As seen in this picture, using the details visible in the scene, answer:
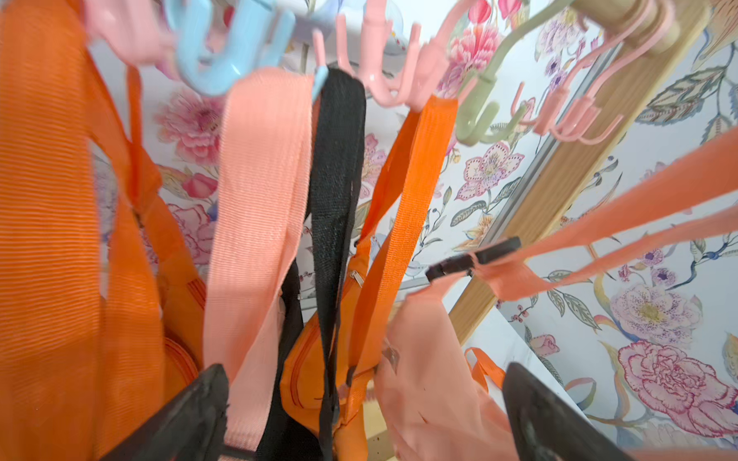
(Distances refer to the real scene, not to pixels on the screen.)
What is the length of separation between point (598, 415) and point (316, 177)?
2.688ft

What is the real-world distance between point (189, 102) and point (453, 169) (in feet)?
1.583

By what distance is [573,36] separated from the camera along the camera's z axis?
0.507 m

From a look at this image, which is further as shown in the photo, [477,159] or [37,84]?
[477,159]

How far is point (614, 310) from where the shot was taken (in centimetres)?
58.9

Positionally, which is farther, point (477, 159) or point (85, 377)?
point (477, 159)

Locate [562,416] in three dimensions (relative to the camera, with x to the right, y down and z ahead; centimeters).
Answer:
(4.8, 4.3, 7.1)

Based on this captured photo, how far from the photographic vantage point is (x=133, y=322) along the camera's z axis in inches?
4.81

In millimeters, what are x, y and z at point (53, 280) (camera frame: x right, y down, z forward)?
(-106, 16, 93)

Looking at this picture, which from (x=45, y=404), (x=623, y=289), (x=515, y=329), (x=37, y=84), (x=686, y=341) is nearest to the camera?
(x=37, y=84)

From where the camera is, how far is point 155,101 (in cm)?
31.2

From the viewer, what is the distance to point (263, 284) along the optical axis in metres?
0.154

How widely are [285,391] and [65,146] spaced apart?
0.963 ft

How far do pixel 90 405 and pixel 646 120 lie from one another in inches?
31.81

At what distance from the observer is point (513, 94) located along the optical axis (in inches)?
21.15

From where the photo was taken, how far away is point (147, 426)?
0.069 metres

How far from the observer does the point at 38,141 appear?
83 millimetres

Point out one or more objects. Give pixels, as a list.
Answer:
- hooks (386, 87)
